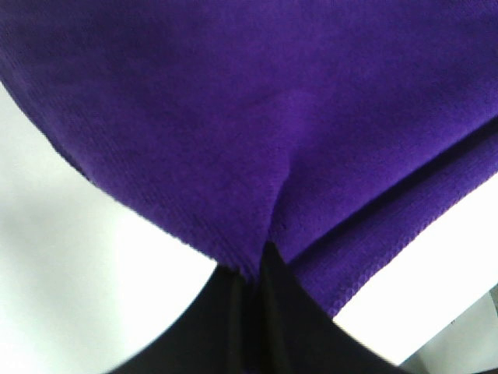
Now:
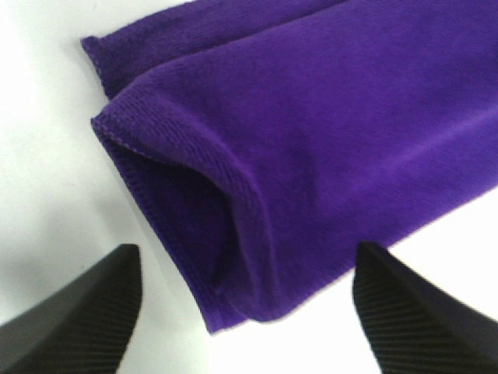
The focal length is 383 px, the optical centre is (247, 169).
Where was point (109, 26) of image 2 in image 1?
out of view
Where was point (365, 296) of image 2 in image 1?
on the gripper
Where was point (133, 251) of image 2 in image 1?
on the gripper
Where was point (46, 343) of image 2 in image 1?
on the gripper
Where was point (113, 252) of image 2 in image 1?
on the gripper
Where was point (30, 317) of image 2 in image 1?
on the gripper
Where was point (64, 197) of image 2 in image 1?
out of view
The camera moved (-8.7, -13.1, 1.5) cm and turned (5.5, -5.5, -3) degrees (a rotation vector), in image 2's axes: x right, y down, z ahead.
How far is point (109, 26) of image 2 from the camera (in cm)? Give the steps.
Match in image 1: out of view, so can't triangulate
Depth by eye ≈ 14.5 cm
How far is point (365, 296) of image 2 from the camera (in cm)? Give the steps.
Match in image 1: it moves with the camera, so can't triangulate
Depth by eye ≈ 11.2 cm
